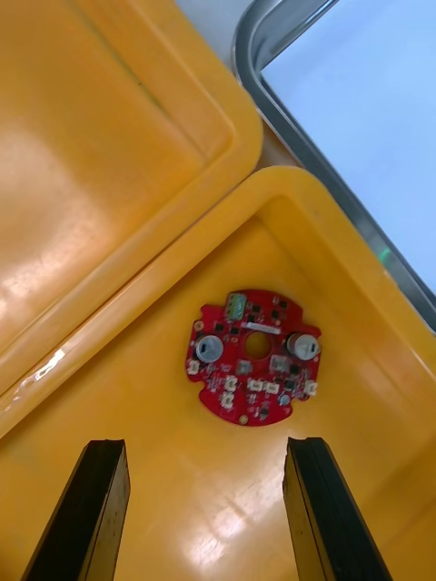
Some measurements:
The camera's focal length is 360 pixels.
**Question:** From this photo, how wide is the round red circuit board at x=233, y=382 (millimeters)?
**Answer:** 90 millimeters.

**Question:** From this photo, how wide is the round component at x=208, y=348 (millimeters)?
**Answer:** 17 millimeters.

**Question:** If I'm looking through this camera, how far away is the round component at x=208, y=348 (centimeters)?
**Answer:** 22 centimeters.

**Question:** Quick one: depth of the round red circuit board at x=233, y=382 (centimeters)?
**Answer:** 23 centimeters.

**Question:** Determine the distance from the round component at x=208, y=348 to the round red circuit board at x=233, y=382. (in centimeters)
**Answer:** 3 centimeters.

